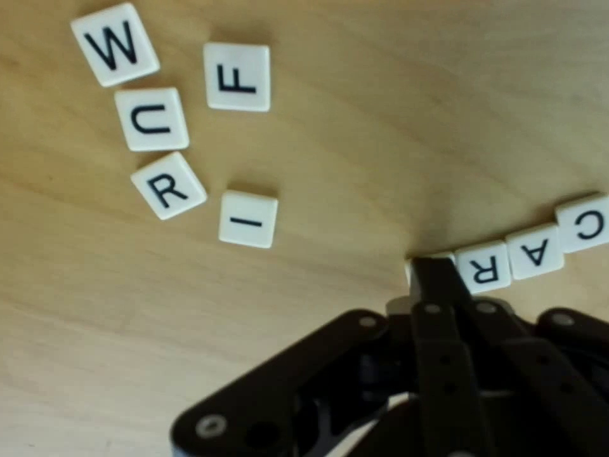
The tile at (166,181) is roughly 0.019 m across.
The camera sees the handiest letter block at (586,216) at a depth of 0.163 m.
